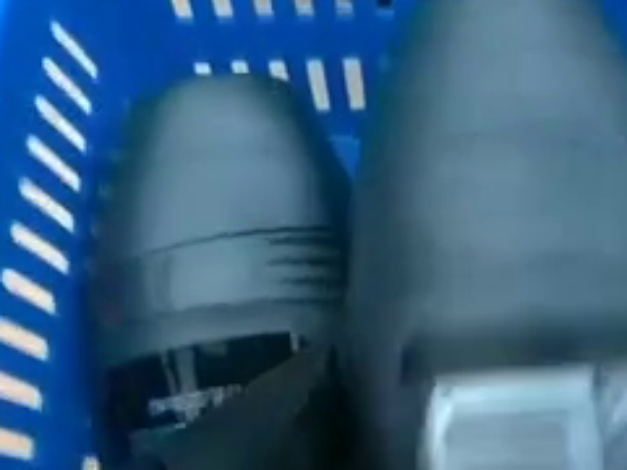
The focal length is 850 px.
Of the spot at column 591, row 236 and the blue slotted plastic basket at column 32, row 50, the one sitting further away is the blue slotted plastic basket at column 32, row 50.
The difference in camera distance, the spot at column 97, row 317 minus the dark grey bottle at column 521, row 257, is fifty millimetres.
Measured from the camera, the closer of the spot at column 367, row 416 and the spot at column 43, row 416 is the spot at column 367, row 416.
